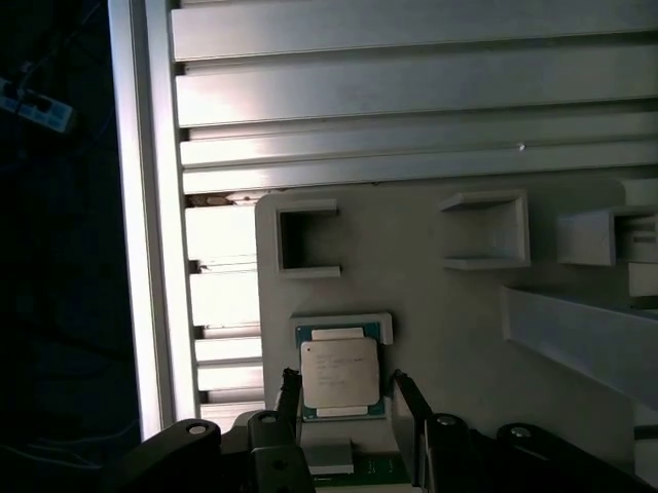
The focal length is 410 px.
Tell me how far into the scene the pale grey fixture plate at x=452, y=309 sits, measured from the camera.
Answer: ~0.237m
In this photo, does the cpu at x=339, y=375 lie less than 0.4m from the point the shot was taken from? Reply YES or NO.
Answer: YES
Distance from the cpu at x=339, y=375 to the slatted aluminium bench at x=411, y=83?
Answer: ~0.174m
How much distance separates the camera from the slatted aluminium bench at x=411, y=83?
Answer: ~0.241m
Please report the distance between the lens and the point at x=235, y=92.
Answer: ~0.242m
